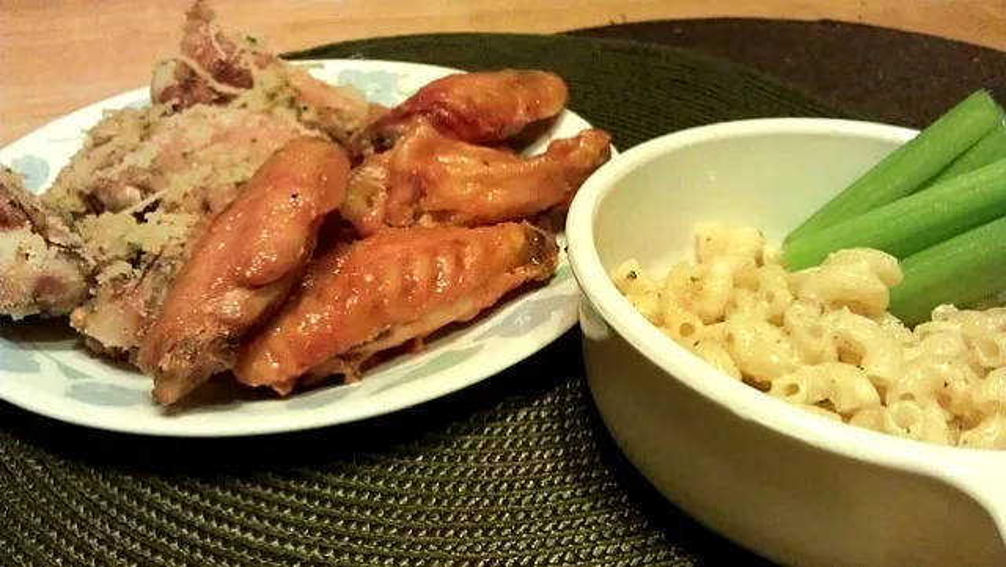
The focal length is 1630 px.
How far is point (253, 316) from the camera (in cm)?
42.1
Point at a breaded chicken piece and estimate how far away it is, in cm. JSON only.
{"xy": [168, 159], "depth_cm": 49.6}
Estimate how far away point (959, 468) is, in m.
0.35
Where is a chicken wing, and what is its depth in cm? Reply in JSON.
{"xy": [389, 299], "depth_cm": 43.9}
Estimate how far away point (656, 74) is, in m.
0.60
